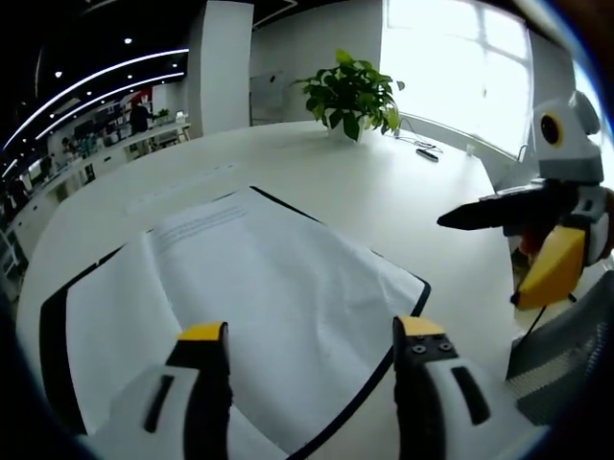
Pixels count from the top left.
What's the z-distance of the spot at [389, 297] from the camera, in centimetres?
Its depth is about 15.3 centimetres.
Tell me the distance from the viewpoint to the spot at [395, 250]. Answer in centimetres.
I'd say 22.9 centimetres.
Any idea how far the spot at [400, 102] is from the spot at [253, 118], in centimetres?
Just about 254.5 centimetres.
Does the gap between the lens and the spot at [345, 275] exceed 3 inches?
Yes.
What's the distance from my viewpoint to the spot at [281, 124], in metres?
It's 1.076 metres away.
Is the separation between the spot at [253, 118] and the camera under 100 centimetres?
No.
